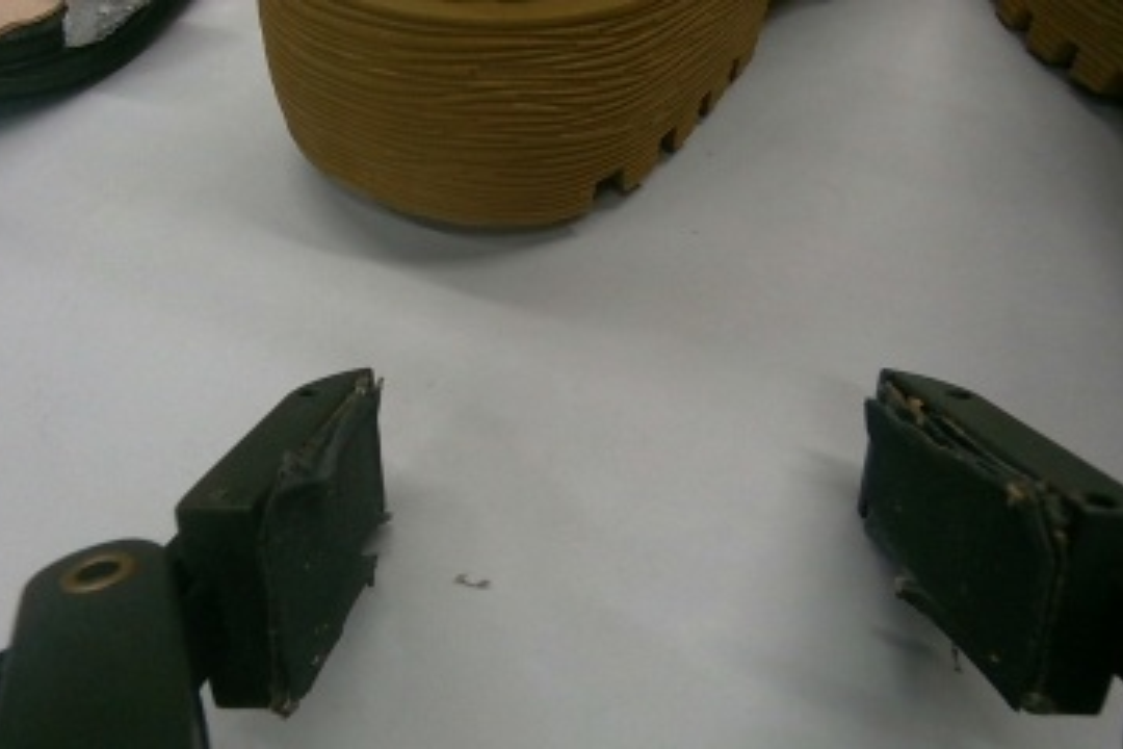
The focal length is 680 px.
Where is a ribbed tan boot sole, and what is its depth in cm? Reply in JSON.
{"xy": [475, 107], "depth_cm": 11.4}
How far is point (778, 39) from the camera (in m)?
0.18
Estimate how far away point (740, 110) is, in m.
0.16
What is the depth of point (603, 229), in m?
0.14
